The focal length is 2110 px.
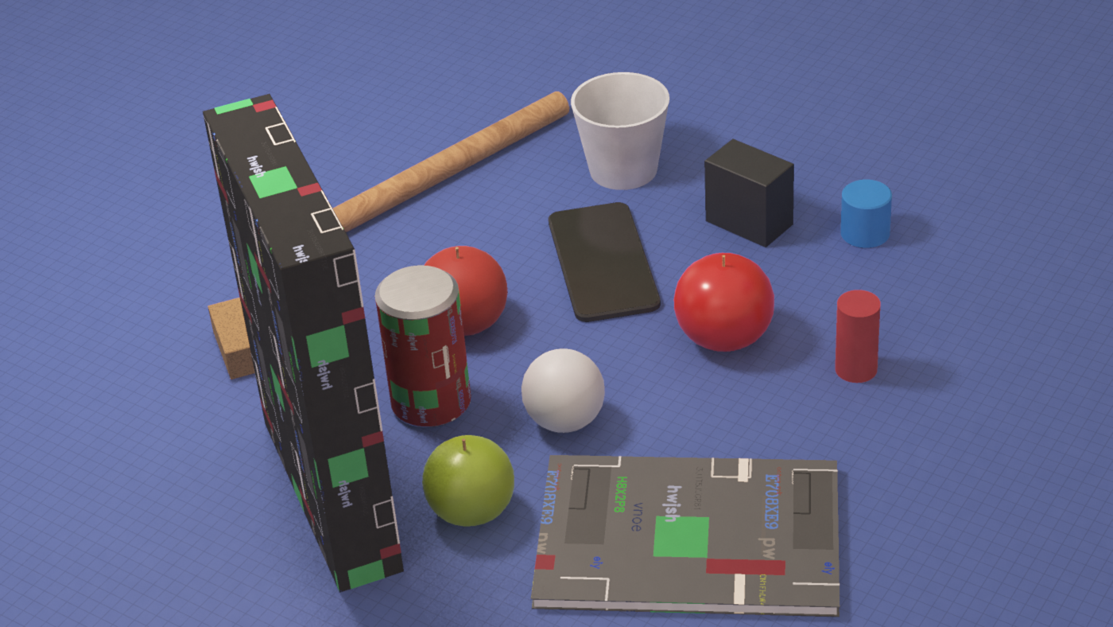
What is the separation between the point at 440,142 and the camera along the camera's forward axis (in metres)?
2.022

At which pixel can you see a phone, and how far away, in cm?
(603, 262), 185.1 cm

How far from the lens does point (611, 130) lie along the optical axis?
1.889m

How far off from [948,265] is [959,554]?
13.67 inches

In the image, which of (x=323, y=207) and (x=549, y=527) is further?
(x=549, y=527)

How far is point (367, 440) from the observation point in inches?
58.87

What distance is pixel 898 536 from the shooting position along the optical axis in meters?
1.585

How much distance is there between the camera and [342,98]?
2.092 metres

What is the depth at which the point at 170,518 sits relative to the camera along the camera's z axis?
1.647 metres

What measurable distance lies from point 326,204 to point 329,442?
0.173m

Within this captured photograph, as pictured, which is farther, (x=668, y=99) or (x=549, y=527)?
(x=668, y=99)

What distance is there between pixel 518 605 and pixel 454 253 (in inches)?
13.64

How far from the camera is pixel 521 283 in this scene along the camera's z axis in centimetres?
184.8

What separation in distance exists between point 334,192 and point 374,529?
50.6 cm

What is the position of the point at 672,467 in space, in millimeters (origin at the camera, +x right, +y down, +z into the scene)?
(91, 120, 1642)

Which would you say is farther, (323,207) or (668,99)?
(668,99)

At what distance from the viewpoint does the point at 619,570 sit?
5.121ft

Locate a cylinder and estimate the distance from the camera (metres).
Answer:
(857, 336), 1.690 metres

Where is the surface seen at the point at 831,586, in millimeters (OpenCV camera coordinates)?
(200, 198, 1536)
